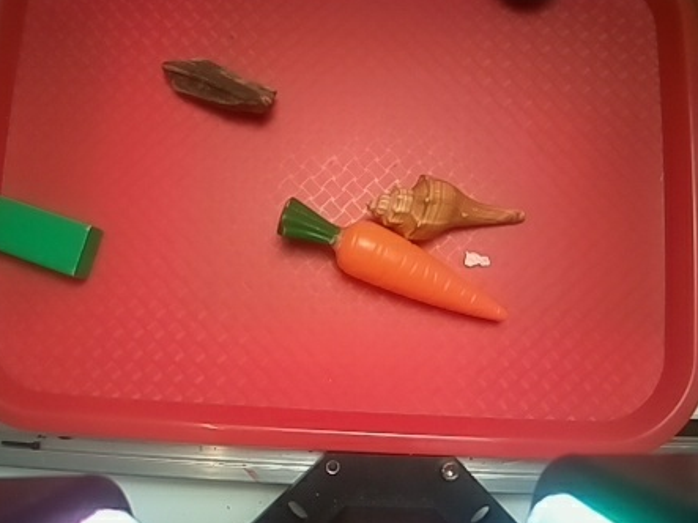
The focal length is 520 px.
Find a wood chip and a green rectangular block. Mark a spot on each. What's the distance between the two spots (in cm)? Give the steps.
Wood chip: pixel (219, 85), depth ≈ 29.0 cm
Green rectangular block: pixel (38, 237), depth ≈ 28.6 cm
Difference across the image ≈ 13.3 cm
Depth difference = 29.0 − 28.6 = 0.4 cm
Total distance = √(difference across the image² + depth difference²) = √(13.3² + 0.4²) = 13.3 cm
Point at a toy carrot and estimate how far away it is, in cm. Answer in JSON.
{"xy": [402, 267], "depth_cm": 27.4}
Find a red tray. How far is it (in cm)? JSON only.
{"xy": [314, 367], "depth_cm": 28.9}
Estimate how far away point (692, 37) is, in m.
0.285
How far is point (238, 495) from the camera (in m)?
0.287
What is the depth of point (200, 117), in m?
0.300
